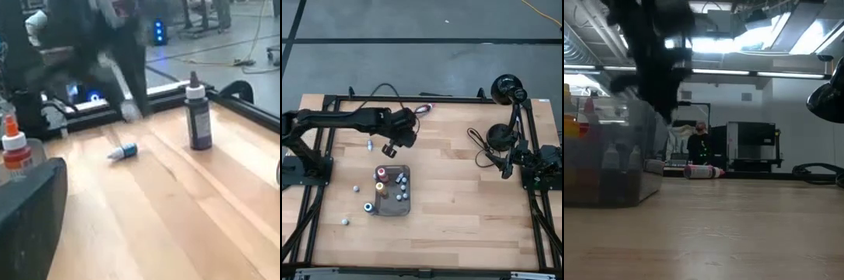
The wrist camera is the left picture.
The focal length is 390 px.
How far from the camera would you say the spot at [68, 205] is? 50.9 centimeters.
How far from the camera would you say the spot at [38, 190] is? 8.6 centimeters.
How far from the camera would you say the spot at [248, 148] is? 58.1 centimeters.
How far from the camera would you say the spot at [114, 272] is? 37.9 centimeters.
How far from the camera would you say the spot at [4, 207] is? 7.6 centimeters.
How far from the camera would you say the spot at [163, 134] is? 67.7 centimeters.
